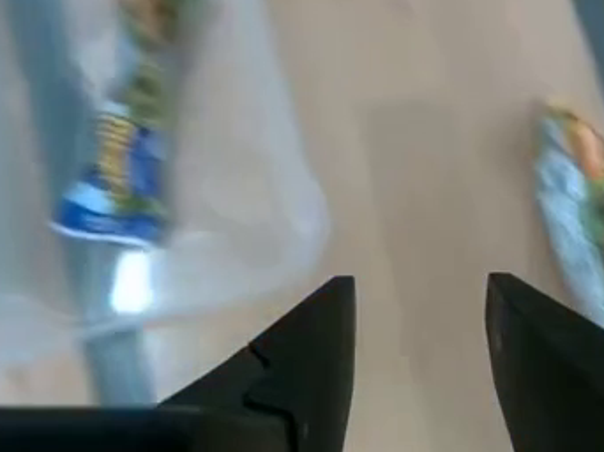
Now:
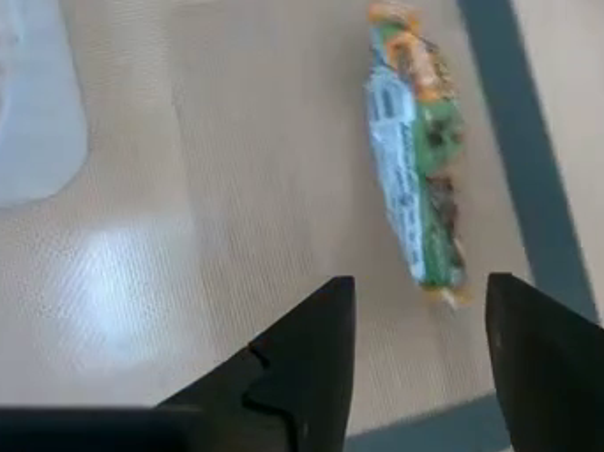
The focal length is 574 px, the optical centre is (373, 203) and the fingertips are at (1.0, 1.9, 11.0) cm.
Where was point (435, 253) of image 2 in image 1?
out of view
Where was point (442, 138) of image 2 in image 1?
out of view
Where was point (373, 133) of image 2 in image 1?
[547, 209]
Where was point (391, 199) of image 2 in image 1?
[569, 266]
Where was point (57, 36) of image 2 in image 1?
[285, 123]
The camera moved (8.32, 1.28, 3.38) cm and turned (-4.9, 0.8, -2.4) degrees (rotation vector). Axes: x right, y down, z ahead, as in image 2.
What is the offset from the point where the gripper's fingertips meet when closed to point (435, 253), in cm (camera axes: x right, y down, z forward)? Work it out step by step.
In image 1: out of view, so can't triangulate
Depth by eye ~ 23.5 cm
Right of the camera = (x - centre x) * depth / focal length = (435 - 373) * 23.5 / 574 = 2.5 cm
Down from the camera = (y - centre y) * depth / focal length = (253 - 203) * 23.5 / 574 = 2.0 cm
From the fingertips = (right, down, depth) - fingertips = (2.5, 2.0, 23.5) - (1.0, 1.9, 11.0) = (1.5, 0.1, 12.5) cm
Between the fingers? no
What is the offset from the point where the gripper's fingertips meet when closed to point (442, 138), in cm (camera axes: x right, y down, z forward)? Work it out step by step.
In image 1: out of view, so can't triangulate
Depth by eye ~ 23.5 cm
Right of the camera = (x - centre x) * depth / focal length = (442 - 373) * 23.5 / 574 = 2.8 cm
Down from the camera = (y - centre y) * depth / focal length = (138 - 203) * 23.5 / 574 = -2.7 cm
From the fingertips = (right, down, depth) - fingertips = (2.8, -2.7, 23.5) - (1.0, 1.9, 11.0) = (1.8, -4.6, 12.5) cm
Between the fingers? no
